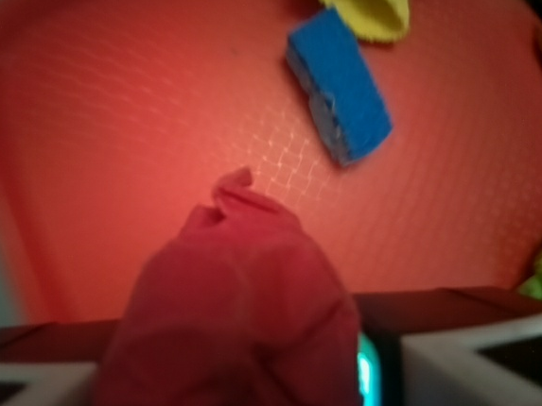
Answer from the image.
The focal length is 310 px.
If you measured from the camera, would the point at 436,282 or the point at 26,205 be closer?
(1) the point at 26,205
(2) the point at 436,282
1
